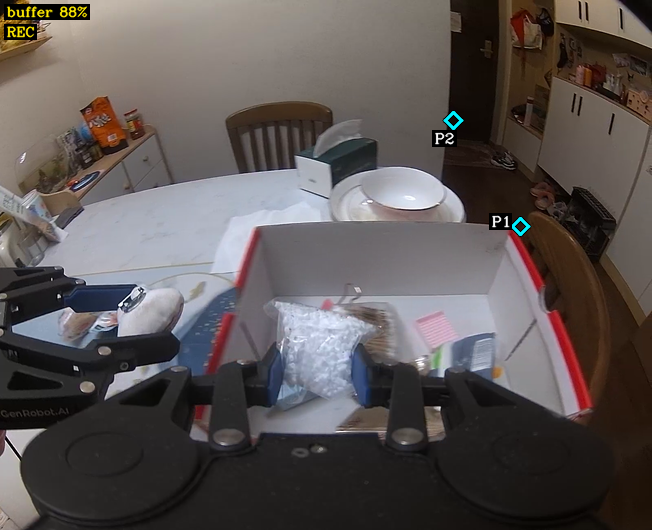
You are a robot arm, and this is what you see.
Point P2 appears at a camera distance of 245 centimetres.
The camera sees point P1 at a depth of 163 centimetres.
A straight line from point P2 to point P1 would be 144 centimetres long.
